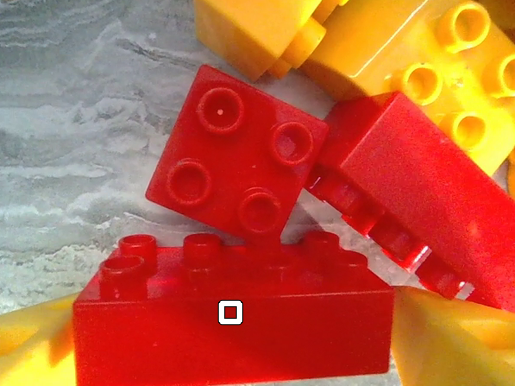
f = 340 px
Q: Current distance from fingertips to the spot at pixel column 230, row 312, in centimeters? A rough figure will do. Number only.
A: 3
